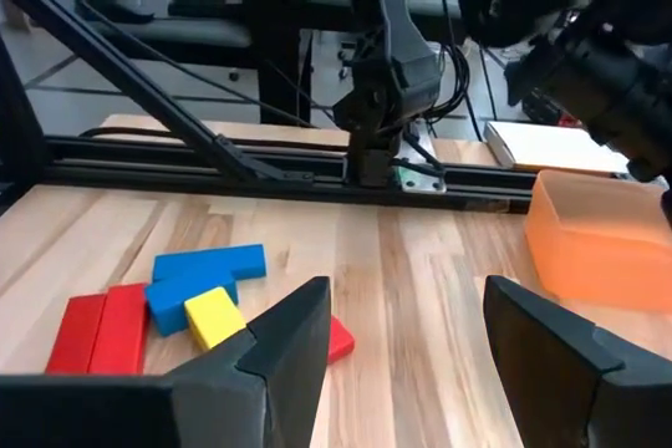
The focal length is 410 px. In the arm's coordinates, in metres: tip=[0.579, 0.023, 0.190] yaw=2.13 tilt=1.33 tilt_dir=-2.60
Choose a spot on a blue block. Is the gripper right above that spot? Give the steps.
Blue block: at (171, 291)
Where the gripper would land: below the picture
Gap right in the picture ~ -0.144 m
Gap up in the picture ~ 0.140 m
Picture right, in the arm's axes = (cos(yaw), sin(yaw)) = (cos(2.13), sin(2.13)) = (-0.531, 0.848)
Picture up, in the arm's axes = (-sin(yaw), cos(yaw)) = (-0.848, -0.531)
Move = gap right * picture right + gap up * picture up = -0.144 * (-0.531, 0.848) + 0.140 * (-0.848, -0.531) = (-0.042, -0.196) m
Target = tip + move = (0.579, 0.023) + (-0.042, -0.196) = (0.537, -0.173) m
Length of the move = sqrt((-0.042)**2 + (-0.196)**2) = 0.200 m
Lined up (within 0.02 m)? 0.200 >= 0.02, so no
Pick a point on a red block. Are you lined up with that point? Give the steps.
Red block: at (118, 352)
Where the gripper would land: below the picture
Gap right in the picture ~ -0.162 m
Gap up in the picture ~ 0.093 m
Picture right, in the arm's axes = (cos(yaw), sin(yaw)) = (cos(2.13), sin(2.13)) = (-0.531, 0.848)
Picture up, in the arm's axes = (-sin(yaw), cos(yaw)) = (-0.848, -0.531)
Move = gap right * picture right + gap up * picture up = -0.162 * (-0.531, 0.848) + 0.093 * (-0.848, -0.531) = (0.007, -0.187) m
Target = tip + move = (0.579, 0.023) + (0.007, -0.187) = (0.586, -0.164) m
Length of the move = sqrt(0.007**2 + (-0.187)**2) = 0.187 m
Lined up (within 0.02 m)? 0.187 >= 0.02, so no
